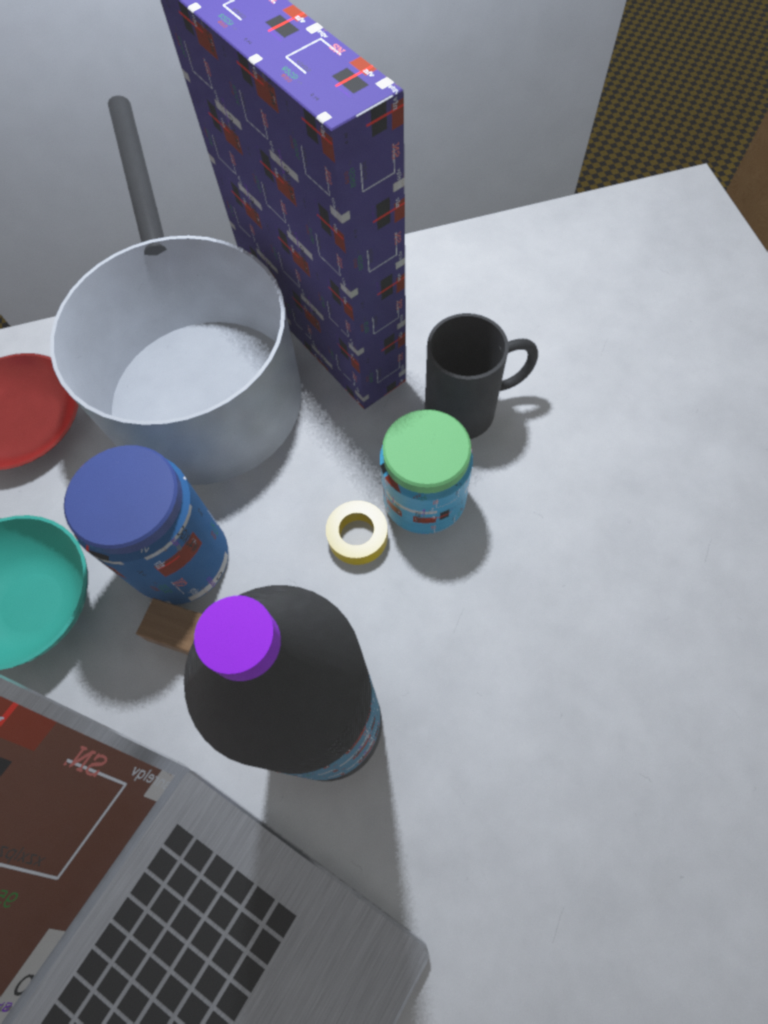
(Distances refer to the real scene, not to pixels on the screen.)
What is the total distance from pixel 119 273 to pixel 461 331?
0.320 m

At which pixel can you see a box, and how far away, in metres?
[307, 175], 0.440 metres

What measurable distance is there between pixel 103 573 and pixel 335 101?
1.396 ft

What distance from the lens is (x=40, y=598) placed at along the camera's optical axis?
22.89 inches

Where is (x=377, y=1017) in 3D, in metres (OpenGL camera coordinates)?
(-0.004, -0.341, -0.444)

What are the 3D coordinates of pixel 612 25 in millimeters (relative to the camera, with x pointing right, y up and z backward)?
(307, 653, -882)

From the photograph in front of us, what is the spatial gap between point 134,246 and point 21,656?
1.221 ft

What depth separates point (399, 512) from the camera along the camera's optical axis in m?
0.566

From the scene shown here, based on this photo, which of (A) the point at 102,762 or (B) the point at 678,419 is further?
(B) the point at 678,419

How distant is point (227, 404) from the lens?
527 millimetres

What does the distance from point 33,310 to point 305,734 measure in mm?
1004

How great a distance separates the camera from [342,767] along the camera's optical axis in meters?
0.427

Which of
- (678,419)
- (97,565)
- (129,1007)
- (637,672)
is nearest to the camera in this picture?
(129,1007)

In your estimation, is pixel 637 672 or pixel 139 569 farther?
pixel 637 672

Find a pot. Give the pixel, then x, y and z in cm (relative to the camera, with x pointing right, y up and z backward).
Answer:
(179, 342), at (-21.5, 17.8, -69.0)

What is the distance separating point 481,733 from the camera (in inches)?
20.71

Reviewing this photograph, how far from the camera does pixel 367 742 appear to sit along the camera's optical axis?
0.438 m

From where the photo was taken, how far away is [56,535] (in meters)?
0.577

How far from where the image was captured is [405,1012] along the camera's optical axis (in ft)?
1.490
